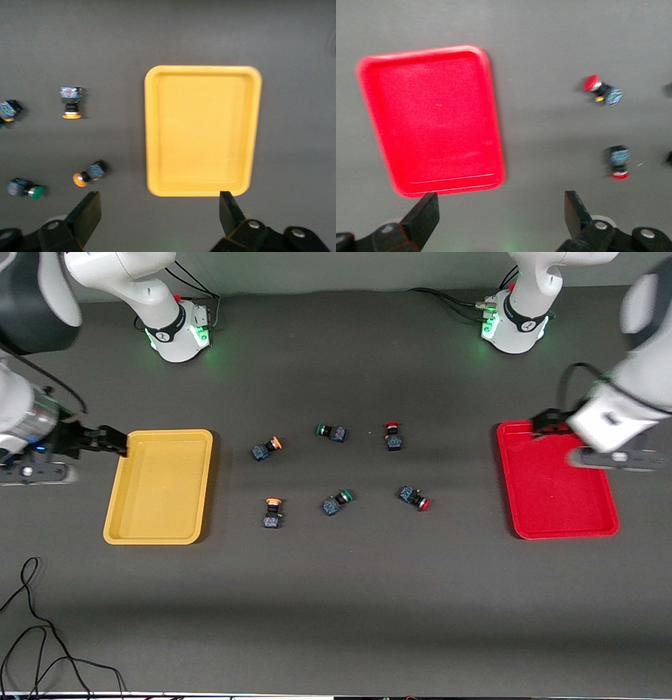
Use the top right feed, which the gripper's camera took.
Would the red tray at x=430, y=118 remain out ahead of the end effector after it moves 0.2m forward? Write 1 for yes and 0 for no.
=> 1
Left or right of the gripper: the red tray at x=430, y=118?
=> Left
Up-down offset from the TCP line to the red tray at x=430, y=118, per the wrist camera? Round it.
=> Up by 0.05m
